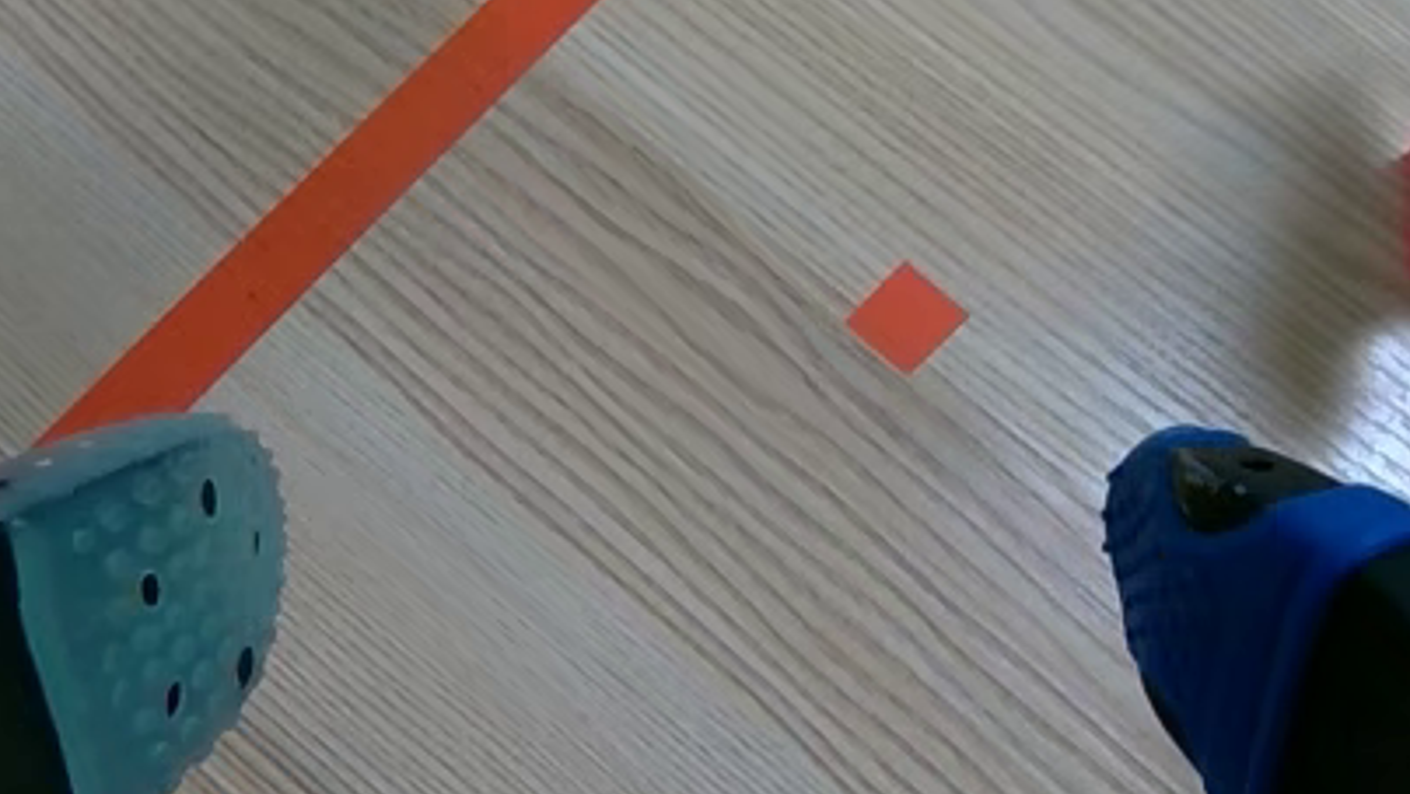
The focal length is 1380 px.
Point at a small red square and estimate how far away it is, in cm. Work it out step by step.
Pixel: (907, 316)
Opposite edges: (875, 349), (937, 287)
Span in the image = sqrt((937 - 875)**2 + (349 - 287)**2) = 88 px
True span ~ 2.1 cm
Distance = focal length * true span / span in the image = 1380 * 2.1 / 88 = 32.9 cm
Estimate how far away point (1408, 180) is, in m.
0.323
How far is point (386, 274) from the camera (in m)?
0.313
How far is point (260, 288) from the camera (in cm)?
31.1
